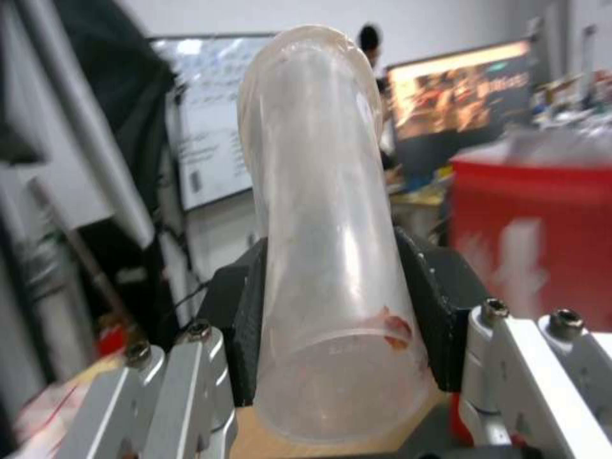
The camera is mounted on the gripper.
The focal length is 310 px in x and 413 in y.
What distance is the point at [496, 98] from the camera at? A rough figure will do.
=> 1.3 meters
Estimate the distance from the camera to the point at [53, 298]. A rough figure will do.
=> 1.3 meters
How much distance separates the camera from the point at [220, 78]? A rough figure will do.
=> 2.4 meters
